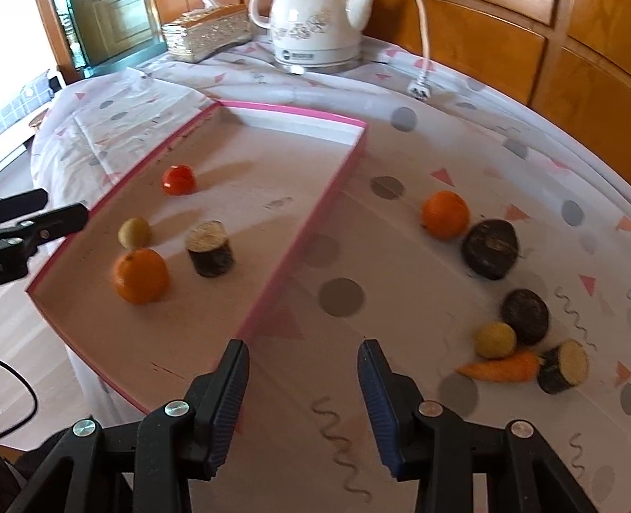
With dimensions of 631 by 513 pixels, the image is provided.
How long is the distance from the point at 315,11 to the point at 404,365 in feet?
1.550

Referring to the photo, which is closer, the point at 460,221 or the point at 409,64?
the point at 460,221

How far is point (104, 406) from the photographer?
179mm

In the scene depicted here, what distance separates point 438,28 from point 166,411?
1.855ft

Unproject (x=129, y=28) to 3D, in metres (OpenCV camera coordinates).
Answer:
(-2.351, -2.962, 2.816)

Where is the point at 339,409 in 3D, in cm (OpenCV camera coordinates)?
(1.5, 8.9, 17.2)

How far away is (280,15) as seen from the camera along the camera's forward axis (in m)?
0.394

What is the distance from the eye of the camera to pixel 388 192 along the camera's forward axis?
27.7 cm

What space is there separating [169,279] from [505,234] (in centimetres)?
26.2

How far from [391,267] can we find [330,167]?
0.386ft

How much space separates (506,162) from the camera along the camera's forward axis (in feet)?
0.977

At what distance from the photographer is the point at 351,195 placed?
10.78 inches

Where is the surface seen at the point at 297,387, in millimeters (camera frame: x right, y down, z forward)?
(-10, 78, 179)

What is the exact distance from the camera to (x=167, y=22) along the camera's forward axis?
1032 mm

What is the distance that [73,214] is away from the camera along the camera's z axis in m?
0.155

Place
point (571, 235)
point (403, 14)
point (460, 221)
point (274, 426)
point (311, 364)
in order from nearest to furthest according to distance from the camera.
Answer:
point (274, 426)
point (311, 364)
point (460, 221)
point (571, 235)
point (403, 14)

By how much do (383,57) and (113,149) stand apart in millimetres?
451

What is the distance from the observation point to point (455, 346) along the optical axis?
19.5 centimetres

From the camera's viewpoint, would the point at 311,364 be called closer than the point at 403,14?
Yes

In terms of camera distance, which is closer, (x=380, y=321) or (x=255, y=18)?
(x=380, y=321)

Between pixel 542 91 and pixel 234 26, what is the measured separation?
0.612 meters

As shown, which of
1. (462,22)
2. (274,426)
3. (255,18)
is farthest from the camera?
(255,18)

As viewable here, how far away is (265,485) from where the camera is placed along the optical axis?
143mm
